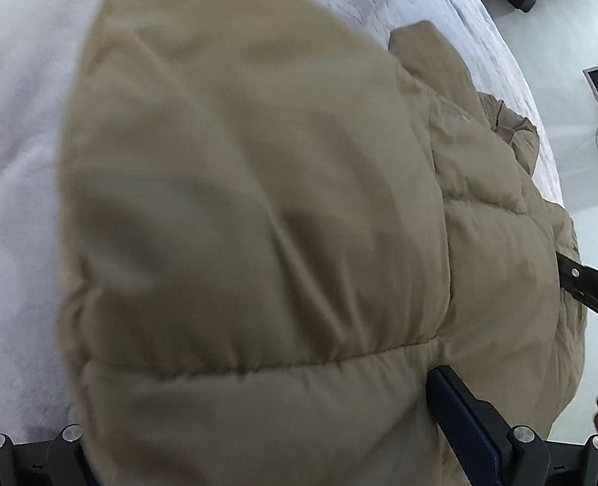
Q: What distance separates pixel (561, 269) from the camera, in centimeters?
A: Somewhere near 19.9 centimeters.
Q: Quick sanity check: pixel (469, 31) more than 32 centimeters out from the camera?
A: Yes.
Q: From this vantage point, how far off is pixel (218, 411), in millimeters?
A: Around 61 millimeters.
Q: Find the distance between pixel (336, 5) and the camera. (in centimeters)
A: Estimated at 21.7 centimeters.
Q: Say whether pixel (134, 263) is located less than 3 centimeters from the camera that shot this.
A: No.
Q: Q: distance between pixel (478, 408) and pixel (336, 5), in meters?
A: It's about 0.295 meters.
